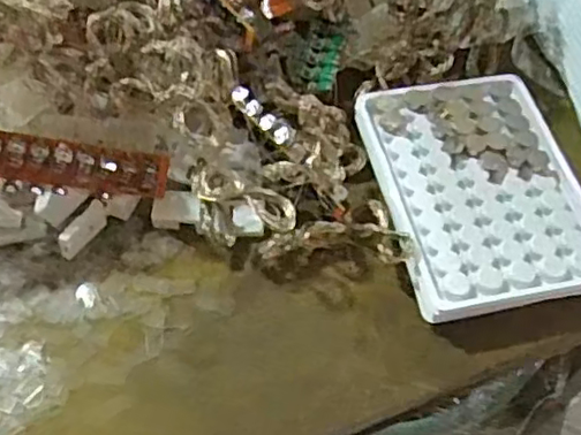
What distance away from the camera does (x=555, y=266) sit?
33.4cm

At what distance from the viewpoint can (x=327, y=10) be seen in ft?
1.245

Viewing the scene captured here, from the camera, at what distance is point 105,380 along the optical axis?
0.311 metres

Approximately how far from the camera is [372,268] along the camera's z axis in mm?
348

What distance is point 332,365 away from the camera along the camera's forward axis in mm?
318

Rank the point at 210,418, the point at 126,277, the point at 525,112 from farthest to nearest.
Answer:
the point at 525,112 → the point at 126,277 → the point at 210,418

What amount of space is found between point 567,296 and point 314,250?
120mm

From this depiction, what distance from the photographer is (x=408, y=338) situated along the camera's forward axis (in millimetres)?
327

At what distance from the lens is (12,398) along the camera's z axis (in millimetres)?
304

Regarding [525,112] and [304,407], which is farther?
[525,112]

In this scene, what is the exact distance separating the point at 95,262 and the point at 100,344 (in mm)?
43

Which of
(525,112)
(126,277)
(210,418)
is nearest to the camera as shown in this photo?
(210,418)

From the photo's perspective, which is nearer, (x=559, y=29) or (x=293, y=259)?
(x=293, y=259)

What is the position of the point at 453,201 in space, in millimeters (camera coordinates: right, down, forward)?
(80, -8, 350)

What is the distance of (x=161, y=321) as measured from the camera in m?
0.326

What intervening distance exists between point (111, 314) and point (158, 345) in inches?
1.08

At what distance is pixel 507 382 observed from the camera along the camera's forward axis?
2.809ft

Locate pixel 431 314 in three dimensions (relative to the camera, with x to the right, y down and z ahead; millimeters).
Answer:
(64, 44, 323)

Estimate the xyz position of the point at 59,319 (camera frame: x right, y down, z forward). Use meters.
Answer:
(-0.105, 0.046, 0.325)

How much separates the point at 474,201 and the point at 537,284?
1.98 inches

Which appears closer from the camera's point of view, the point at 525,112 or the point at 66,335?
the point at 66,335

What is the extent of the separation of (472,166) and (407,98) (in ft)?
0.170

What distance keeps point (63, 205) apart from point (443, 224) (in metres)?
0.181
